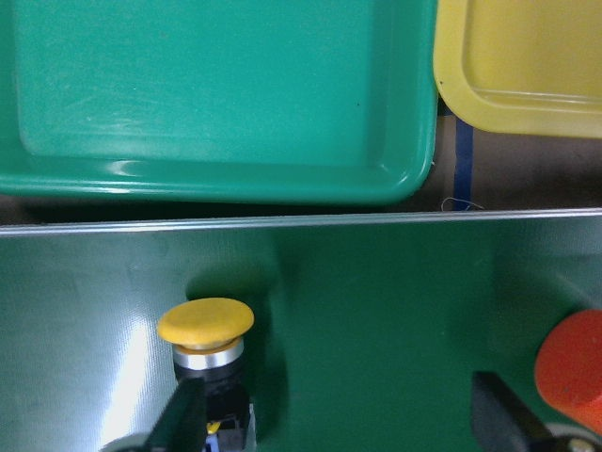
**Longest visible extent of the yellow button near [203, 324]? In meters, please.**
Somewhere around 0.04 m.

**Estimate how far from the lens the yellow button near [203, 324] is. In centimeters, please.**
Its depth is about 17 cm.

